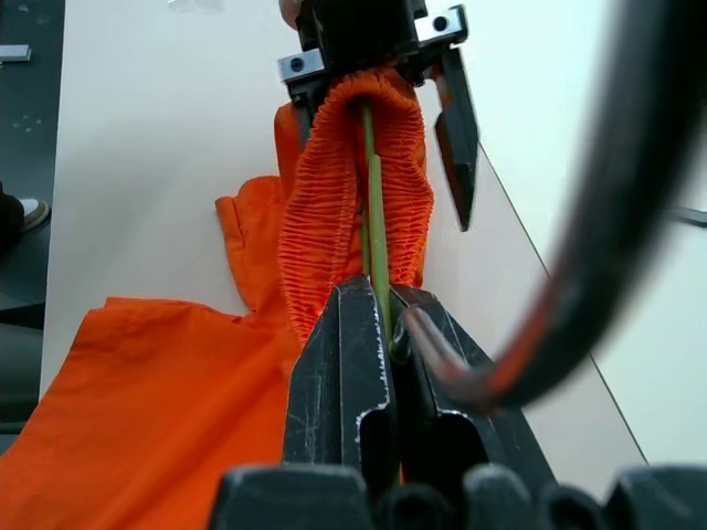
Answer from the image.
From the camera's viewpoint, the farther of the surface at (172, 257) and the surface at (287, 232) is the surface at (172, 257).
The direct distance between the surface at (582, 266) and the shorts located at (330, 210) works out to 0.090 meters.
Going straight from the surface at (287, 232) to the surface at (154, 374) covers 0.183 meters.
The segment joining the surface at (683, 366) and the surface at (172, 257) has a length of 0.412 meters.
